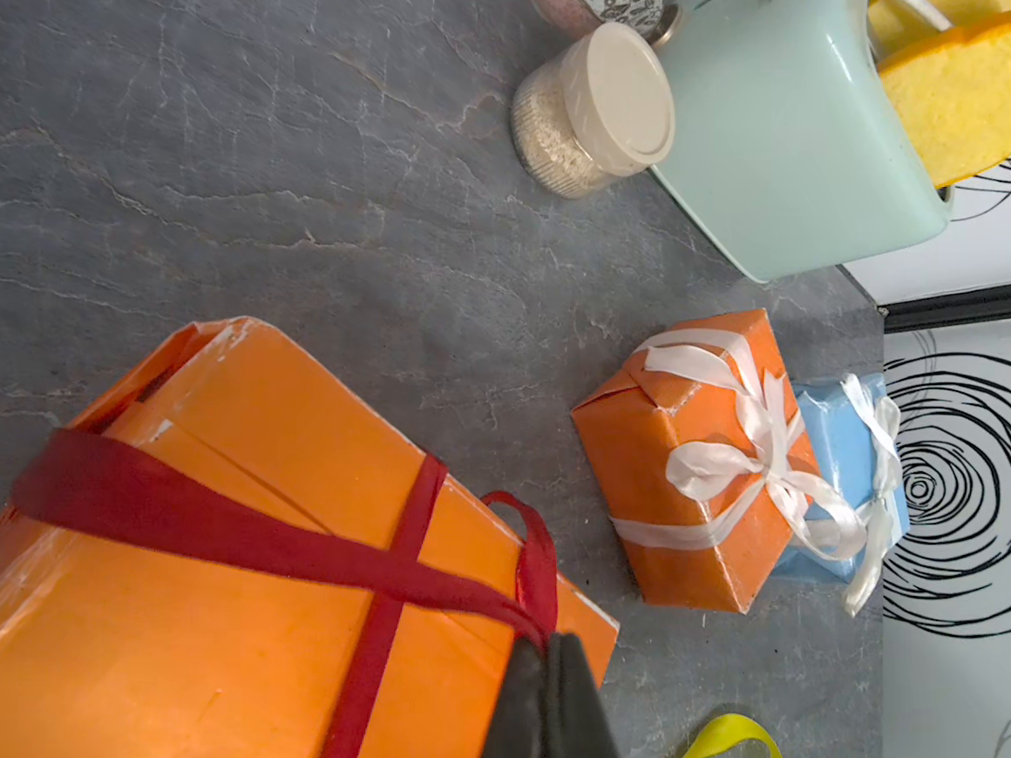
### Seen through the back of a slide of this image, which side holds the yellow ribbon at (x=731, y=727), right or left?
left

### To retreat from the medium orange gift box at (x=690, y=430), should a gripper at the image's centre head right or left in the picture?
left

